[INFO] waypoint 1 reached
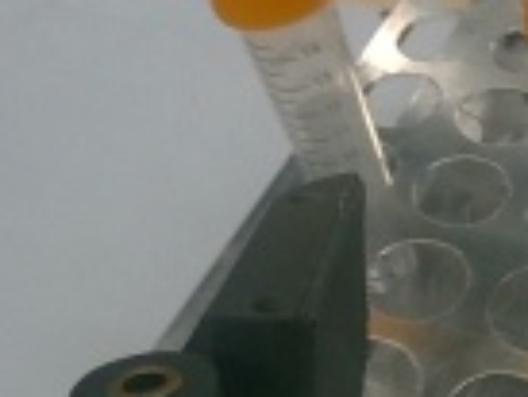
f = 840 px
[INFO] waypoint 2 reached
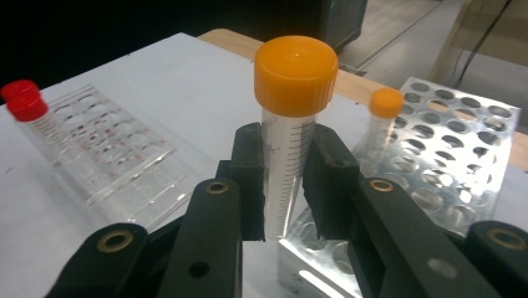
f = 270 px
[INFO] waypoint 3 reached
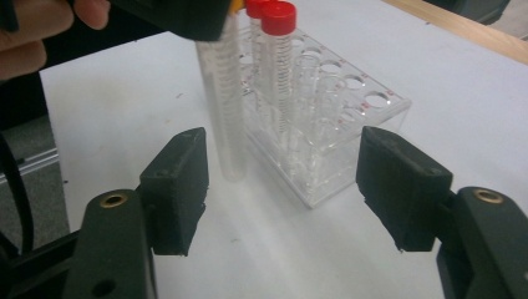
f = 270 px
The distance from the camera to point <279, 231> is 20.2 cm.
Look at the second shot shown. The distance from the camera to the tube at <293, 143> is 7.6 cm.
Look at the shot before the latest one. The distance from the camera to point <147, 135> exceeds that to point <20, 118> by 5.8 cm.
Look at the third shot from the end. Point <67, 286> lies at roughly 27.3 cm from the camera.
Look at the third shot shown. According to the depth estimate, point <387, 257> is 18.8 cm from the camera.
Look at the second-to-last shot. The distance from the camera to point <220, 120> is 36.3 cm.
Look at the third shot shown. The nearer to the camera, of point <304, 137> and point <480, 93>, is point <304, 137>.
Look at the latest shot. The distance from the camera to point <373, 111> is 17.8 cm.
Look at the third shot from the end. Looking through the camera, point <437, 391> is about 13.3 cm away.
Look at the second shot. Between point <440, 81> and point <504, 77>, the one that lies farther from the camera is point <504, 77>.
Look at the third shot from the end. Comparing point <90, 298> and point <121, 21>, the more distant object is point <121, 21>.
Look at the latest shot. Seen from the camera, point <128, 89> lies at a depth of 31.7 cm.
